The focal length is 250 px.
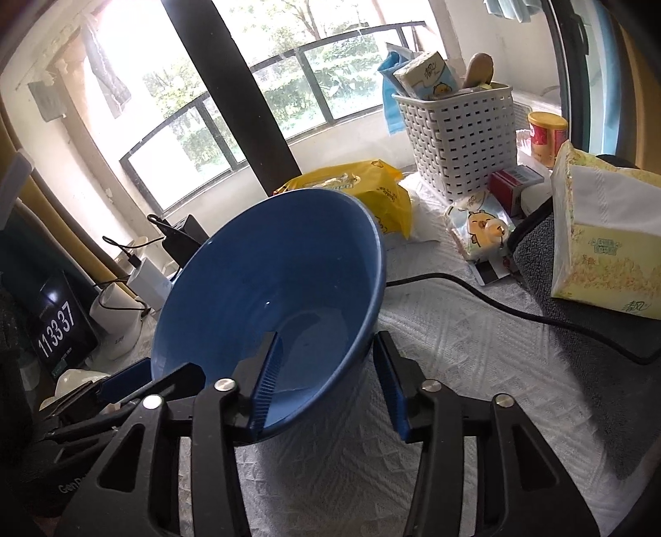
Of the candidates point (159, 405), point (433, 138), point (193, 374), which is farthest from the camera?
point (433, 138)

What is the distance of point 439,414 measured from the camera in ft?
0.21

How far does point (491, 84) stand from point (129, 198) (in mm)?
2051

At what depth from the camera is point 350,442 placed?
0.433ft

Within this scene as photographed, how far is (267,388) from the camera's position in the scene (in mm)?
89

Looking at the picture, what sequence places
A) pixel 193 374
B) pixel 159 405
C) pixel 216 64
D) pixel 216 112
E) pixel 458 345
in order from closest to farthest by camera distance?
pixel 159 405, pixel 193 374, pixel 458 345, pixel 216 64, pixel 216 112

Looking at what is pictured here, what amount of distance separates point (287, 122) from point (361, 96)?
57.2 cm

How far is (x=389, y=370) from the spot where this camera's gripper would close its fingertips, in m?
0.05

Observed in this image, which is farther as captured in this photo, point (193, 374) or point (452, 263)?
point (452, 263)

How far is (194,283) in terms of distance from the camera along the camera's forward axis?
182mm

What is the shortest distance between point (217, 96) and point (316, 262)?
29.0 cm

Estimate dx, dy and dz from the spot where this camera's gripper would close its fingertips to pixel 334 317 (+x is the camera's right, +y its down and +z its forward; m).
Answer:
(0.005, 0.000, 0.064)

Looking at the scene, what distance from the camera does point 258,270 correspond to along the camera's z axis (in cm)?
20.3

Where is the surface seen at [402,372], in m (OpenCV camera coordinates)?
(0.028, 0.038, 0.086)

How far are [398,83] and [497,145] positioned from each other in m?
0.11

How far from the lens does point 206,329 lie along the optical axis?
0.18m

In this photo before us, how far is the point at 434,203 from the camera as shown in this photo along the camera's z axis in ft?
0.80

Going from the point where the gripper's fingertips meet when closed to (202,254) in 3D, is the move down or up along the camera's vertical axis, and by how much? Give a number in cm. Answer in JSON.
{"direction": "up", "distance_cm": 4.9}

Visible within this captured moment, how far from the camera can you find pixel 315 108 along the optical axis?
1519 millimetres

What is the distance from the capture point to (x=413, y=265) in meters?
0.21

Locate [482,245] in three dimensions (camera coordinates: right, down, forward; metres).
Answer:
(0.118, -0.019, 0.167)

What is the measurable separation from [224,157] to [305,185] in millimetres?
1709

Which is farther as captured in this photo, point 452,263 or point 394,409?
point 452,263

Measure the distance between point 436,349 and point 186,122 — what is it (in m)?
1.92

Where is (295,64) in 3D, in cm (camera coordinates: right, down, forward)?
(-20.6, -136.1, 126.9)

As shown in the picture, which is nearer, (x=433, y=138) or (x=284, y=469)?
(x=284, y=469)

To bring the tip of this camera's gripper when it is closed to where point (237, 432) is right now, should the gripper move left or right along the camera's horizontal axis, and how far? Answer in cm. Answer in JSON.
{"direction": "left", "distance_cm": 2.9}
